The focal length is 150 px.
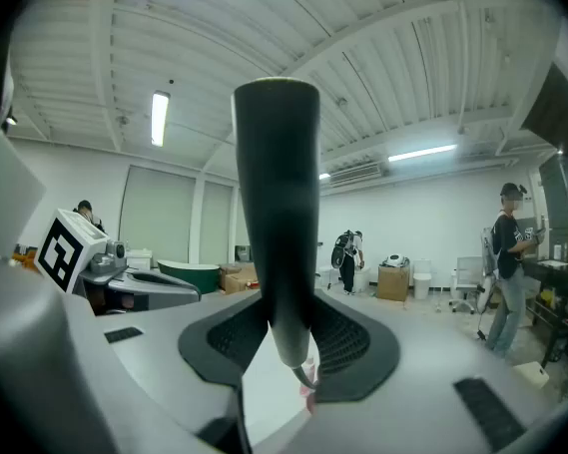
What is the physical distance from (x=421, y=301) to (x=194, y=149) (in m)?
5.585

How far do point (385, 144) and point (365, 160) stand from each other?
3.207 ft

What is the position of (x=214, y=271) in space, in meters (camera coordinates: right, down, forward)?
(-1.563, 1.012, 3.197)

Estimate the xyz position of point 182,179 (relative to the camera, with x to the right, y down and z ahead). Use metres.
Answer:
(-2.585, -1.170, 3.334)

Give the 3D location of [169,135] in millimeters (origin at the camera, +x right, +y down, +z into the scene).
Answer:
(-2194, -1680, 2186)

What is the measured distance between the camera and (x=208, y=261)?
376.8 centimetres

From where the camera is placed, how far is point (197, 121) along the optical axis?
1.955m

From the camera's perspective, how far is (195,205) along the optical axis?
350.7 cm

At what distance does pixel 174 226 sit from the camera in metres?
3.233

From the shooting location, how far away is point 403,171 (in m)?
3.012

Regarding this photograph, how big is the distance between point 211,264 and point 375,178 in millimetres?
4596

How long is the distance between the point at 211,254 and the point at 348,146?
4.129m

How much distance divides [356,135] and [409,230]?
255.8cm

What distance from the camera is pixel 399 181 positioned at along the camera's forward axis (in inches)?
122.74

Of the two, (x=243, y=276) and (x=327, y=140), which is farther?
(x=243, y=276)

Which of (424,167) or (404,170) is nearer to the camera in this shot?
(424,167)

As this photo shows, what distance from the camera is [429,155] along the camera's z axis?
227.4 cm

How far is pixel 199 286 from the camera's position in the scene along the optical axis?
2.897 meters

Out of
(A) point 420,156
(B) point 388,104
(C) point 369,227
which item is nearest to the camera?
(B) point 388,104

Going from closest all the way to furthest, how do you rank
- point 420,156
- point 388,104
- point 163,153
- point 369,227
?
1. point 388,104
2. point 420,156
3. point 163,153
4. point 369,227

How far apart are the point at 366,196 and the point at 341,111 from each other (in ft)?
8.749

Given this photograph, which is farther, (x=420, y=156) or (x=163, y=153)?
(x=163, y=153)

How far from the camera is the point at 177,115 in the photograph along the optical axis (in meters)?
1.746
